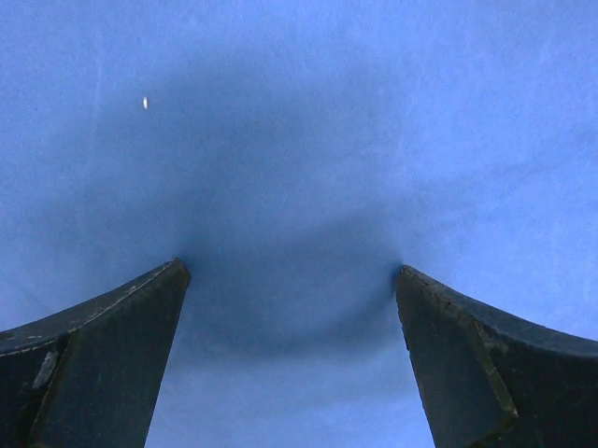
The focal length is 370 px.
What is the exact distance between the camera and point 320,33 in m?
0.112

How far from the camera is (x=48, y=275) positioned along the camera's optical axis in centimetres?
14.4

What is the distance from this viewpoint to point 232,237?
13.8 centimetres

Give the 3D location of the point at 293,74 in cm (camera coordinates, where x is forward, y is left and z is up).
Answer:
(11.6, -0.1, 4.9)

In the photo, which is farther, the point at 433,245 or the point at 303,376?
the point at 303,376

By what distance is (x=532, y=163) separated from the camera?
0.127 metres

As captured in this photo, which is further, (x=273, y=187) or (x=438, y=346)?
(x=273, y=187)

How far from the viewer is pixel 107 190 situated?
0.131 metres

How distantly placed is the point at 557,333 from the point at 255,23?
115 mm

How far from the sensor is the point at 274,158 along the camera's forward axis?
0.416 ft

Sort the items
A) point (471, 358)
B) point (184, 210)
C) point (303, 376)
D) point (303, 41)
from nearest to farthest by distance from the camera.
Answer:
point (471, 358) < point (303, 41) < point (184, 210) < point (303, 376)

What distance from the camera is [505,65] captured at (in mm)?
115

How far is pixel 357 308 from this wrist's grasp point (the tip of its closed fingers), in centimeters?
3.2

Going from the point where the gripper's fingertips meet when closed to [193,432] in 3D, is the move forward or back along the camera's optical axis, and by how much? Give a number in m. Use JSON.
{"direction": "forward", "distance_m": 0.027}

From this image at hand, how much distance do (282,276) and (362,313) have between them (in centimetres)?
3.7

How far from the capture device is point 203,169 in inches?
5.05

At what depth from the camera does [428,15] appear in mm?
110

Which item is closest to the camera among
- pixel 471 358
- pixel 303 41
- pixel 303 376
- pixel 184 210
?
pixel 471 358

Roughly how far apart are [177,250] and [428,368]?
9.6cm

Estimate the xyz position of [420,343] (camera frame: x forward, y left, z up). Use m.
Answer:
(0.119, -0.042, -0.038)

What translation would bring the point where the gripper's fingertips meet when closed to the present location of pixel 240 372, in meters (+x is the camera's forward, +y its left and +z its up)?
(0.013, 0.021, -0.046)

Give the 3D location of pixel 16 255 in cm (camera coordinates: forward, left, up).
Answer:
(14.1, 10.8, -1.1)

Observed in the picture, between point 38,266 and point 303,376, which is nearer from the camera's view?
point 38,266

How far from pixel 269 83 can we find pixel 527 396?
4.15 inches

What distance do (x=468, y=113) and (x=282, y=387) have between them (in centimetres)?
13.5

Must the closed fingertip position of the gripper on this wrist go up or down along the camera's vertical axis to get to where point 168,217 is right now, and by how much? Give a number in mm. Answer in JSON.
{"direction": "up", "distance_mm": 22}

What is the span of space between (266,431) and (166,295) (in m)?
0.094
